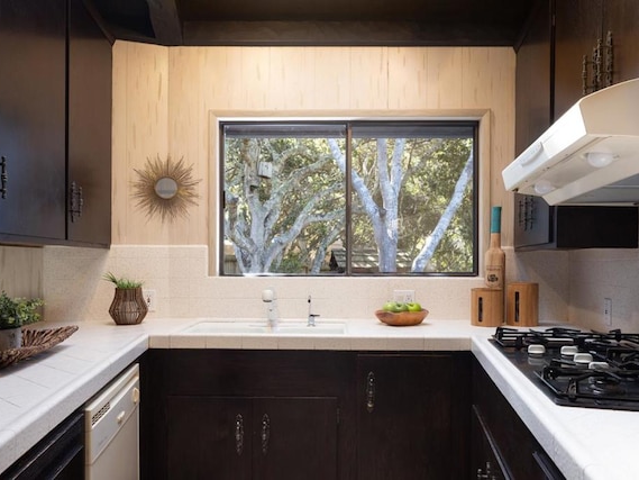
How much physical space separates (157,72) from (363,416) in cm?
202

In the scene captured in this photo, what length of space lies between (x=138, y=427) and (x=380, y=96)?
196cm

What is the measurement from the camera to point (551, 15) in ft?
6.47

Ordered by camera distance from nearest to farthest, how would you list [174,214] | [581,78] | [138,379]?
[581,78] → [138,379] → [174,214]

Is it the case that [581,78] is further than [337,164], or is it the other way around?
[337,164]

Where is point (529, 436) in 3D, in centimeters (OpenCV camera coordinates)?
(50, 47, 115)

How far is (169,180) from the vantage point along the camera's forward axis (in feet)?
8.47

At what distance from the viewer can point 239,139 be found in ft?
8.99

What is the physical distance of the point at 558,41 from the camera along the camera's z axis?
1889 mm

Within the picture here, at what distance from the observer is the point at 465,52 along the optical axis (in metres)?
2.59

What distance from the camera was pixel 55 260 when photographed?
252 centimetres

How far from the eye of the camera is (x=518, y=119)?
245 cm

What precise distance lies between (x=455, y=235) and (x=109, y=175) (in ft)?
6.14

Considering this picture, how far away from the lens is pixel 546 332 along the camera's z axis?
1933 millimetres

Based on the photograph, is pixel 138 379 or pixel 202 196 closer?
pixel 138 379

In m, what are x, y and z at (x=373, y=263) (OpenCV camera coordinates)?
(0.30, 0.13, 2.71)

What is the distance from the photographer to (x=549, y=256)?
2521 mm

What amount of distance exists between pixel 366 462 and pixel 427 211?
1341 millimetres

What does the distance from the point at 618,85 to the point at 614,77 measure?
36cm

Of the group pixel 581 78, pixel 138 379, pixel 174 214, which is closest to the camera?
pixel 581 78

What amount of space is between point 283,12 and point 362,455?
85.3 inches

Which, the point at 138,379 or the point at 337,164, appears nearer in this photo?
the point at 138,379

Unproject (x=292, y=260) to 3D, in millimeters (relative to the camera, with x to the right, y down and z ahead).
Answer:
(-151, 113, 2728)
